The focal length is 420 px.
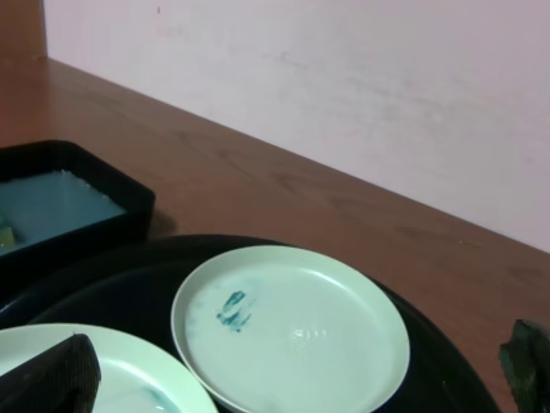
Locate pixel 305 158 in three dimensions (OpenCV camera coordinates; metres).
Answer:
(0.052, -0.079, 0.689)

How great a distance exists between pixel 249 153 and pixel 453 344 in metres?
0.42

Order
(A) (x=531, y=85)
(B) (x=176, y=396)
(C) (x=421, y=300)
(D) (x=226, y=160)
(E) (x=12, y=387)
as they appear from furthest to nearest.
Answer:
(D) (x=226, y=160)
(A) (x=531, y=85)
(C) (x=421, y=300)
(B) (x=176, y=396)
(E) (x=12, y=387)

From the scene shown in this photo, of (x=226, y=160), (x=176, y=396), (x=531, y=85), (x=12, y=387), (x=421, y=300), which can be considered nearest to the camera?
(x=12, y=387)

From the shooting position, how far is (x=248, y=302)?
35.9 cm

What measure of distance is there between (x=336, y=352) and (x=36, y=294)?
0.24 meters

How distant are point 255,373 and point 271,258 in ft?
0.41

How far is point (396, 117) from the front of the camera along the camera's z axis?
591mm

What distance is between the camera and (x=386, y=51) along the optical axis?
0.57 meters

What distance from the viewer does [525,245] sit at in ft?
1.80

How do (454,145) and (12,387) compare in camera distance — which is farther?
(454,145)

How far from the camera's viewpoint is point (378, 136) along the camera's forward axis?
2.013 ft

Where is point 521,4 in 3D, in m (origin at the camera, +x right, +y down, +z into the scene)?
(0.289, -0.237, 0.474)

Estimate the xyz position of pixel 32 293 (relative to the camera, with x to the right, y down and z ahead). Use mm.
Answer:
(-185, 66, 322)

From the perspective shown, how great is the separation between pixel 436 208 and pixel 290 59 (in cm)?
31.7

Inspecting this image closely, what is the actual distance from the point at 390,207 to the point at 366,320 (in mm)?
259

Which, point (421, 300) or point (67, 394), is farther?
point (421, 300)

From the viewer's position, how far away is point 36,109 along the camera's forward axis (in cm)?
67.2

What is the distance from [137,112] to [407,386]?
2.060 feet

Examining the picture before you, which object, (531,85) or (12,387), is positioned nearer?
(12,387)

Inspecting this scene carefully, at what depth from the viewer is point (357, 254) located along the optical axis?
1.526 ft

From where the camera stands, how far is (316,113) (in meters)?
0.65

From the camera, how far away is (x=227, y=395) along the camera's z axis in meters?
0.28
